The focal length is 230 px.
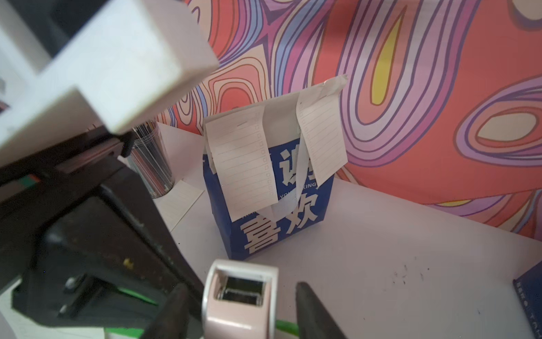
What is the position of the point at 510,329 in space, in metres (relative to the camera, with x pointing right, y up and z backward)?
(0.341, -0.214, -0.382)

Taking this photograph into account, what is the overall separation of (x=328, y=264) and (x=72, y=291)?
394mm

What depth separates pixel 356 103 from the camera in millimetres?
488

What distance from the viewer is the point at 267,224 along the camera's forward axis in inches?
15.03

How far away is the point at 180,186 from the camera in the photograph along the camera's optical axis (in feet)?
1.702

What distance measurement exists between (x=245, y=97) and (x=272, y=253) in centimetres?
34.8

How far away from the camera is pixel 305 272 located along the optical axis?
0.410 metres

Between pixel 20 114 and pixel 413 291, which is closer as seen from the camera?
pixel 20 114

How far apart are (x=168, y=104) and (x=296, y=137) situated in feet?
0.850

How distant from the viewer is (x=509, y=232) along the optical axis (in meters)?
0.513

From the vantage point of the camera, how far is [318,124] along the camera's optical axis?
12.66 inches

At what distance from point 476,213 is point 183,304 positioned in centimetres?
62.4

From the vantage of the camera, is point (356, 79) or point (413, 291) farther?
point (356, 79)

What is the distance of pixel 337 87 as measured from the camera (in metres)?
0.311

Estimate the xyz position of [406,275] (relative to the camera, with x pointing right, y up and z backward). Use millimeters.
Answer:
(225, -167, -424)

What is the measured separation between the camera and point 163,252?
4.18 inches

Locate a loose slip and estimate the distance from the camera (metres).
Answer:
(183, 201), 0.490 metres

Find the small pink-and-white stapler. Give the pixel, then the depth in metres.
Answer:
(239, 319), 0.096 metres

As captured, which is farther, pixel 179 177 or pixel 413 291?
pixel 179 177
